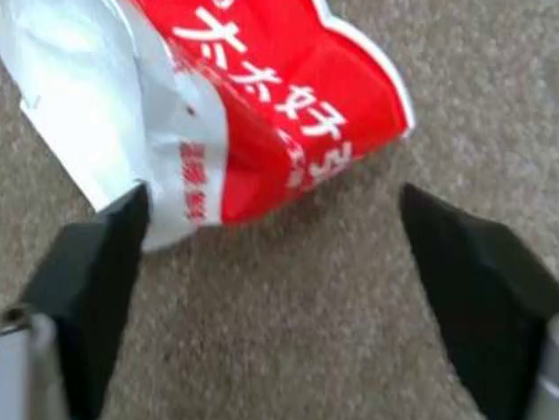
[request] please estimate depth for the spot at pixel <502, 19>
(A) 42.2 centimeters
(B) 23.1 centimeters
[reply] (B)
[request] The spot at pixel <192, 319> and the spot at pixel <367, 168>: which of them is farther from the lens?
(A) the spot at pixel <192, 319>
(B) the spot at pixel <367, 168>
[reply] (B)
[request] how much farther is the spot at pixel <537, 226> compared to the spot at pixel <523, 309>
(A) 13.0 centimeters
(B) 8.0 centimeters
[reply] (A)
